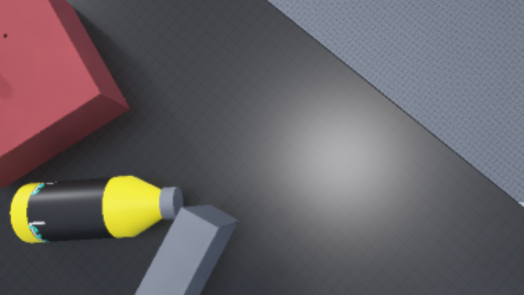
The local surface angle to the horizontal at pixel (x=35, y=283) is 0 deg.
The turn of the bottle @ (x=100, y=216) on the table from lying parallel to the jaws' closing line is 4 deg.
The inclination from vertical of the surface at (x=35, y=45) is 90 deg.
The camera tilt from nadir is 10 deg.
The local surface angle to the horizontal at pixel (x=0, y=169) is 90 deg.
